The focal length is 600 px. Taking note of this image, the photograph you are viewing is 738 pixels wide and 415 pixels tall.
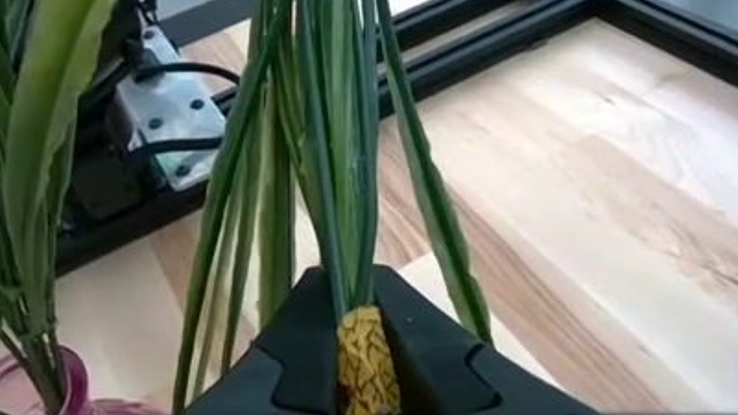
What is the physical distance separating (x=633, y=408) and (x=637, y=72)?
0.765ft

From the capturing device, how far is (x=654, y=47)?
42.3cm

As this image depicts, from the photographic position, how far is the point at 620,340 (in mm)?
285

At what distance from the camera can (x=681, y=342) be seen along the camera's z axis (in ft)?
0.931

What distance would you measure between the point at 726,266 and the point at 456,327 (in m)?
0.278

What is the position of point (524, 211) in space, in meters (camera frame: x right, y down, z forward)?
(0.084, 0.002, 0.338)

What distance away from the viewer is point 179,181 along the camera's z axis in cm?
33.9

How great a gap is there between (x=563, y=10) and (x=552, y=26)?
0.013m

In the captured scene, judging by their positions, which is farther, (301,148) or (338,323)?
(301,148)

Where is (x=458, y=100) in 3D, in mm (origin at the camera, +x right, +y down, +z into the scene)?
(57, -71, 401)

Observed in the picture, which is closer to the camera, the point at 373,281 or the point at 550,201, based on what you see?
the point at 373,281

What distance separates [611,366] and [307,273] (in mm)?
221

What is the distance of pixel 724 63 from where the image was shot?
1.294ft

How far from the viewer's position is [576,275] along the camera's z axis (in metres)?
0.310

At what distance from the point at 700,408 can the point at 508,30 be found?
0.859 feet

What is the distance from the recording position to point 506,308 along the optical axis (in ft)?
0.979

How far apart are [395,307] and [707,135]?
34.3 cm

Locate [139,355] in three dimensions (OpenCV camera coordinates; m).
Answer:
(-0.116, 0.075, 0.288)

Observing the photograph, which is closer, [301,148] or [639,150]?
[301,148]

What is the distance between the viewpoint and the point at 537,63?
42.2cm

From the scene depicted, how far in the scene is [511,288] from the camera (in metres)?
0.305

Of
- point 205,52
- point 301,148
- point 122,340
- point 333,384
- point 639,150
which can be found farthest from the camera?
point 205,52

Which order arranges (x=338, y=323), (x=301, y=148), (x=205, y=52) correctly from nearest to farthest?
(x=338, y=323), (x=301, y=148), (x=205, y=52)
